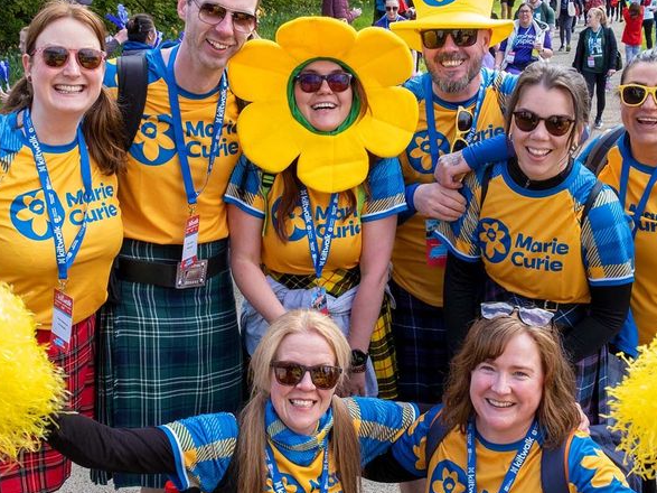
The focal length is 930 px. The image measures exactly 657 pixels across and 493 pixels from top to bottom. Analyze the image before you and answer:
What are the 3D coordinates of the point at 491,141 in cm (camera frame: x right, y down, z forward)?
(55, -35, 308)

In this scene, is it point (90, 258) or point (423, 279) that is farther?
point (423, 279)

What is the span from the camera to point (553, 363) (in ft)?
8.83

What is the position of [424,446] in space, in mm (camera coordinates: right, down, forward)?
(304, 631, 2917)

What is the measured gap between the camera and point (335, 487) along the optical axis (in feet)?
9.23

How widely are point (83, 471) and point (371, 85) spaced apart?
2621 millimetres

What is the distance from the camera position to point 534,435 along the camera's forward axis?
8.83 ft

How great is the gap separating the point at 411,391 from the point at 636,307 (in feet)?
3.03

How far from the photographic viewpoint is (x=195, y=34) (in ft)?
10.1

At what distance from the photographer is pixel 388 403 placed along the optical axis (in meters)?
3.00

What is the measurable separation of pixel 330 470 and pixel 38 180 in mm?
1253

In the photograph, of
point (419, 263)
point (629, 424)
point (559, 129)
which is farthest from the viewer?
point (419, 263)

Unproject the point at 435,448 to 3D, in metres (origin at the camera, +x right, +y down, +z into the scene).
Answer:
(0.33, 0.63, 2.86)

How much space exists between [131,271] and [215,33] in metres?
0.85

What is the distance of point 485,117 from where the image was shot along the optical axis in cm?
331

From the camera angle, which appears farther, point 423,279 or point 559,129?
point 423,279

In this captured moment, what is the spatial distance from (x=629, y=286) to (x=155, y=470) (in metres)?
1.60

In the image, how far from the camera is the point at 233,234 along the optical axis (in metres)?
3.25

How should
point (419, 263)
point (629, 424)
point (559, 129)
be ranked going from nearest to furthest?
1. point (629, 424)
2. point (559, 129)
3. point (419, 263)

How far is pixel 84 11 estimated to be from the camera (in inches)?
117

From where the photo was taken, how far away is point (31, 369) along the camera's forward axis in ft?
7.79

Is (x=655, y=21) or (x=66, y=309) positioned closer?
(x=66, y=309)

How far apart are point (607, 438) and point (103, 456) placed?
68.0 inches
